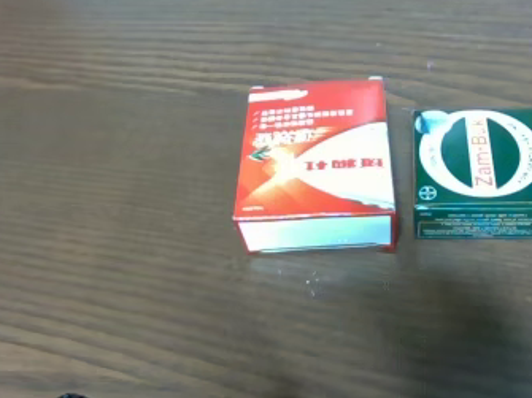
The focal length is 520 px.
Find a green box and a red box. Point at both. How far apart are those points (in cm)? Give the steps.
Green box: pixel (486, 183), depth ≈ 22.7 cm
Red box: pixel (316, 203), depth ≈ 22.6 cm
Gap in the image plane ≈ 7.5 cm
Depth gap = 22.7 - 22.6 = 0.1 cm
Distance = sqrt(gap in the image plane^2 + depth gap^2) = sqrt(7.5^2 + 0.1^2) = 7.5 cm
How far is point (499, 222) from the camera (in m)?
0.229
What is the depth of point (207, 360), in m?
0.219
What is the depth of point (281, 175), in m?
0.236
